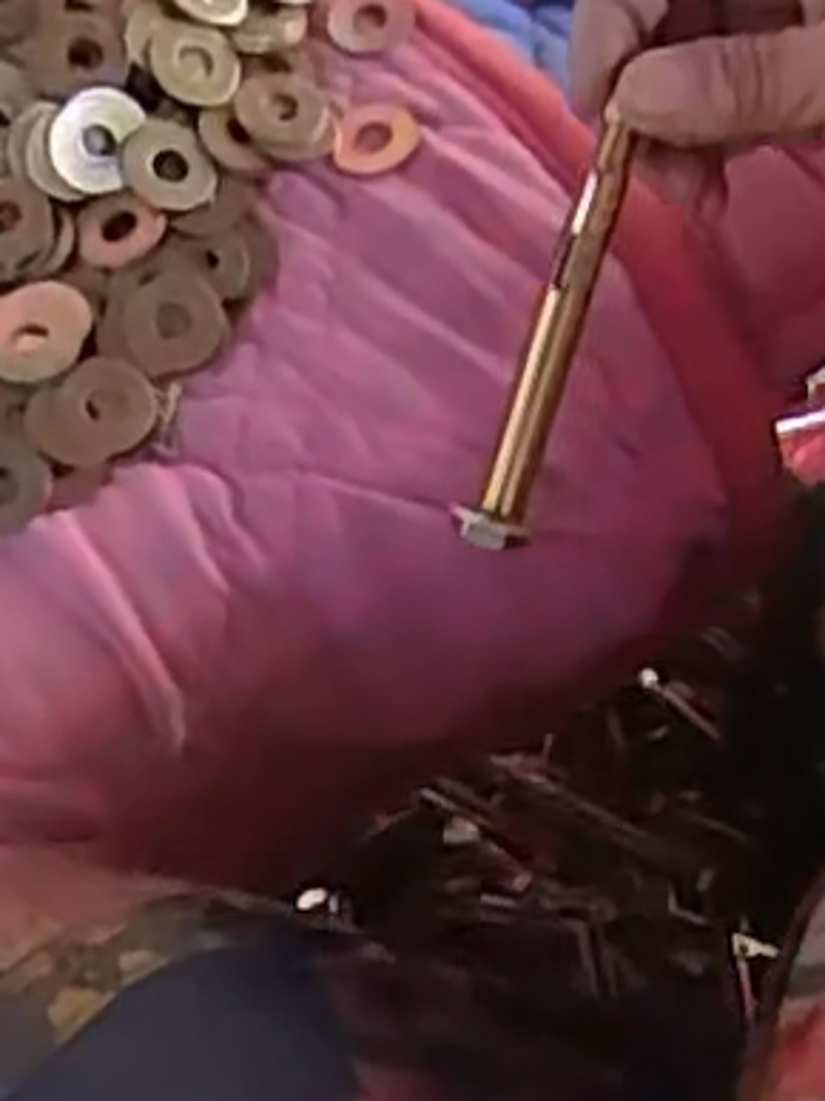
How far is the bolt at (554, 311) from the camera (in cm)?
41.4
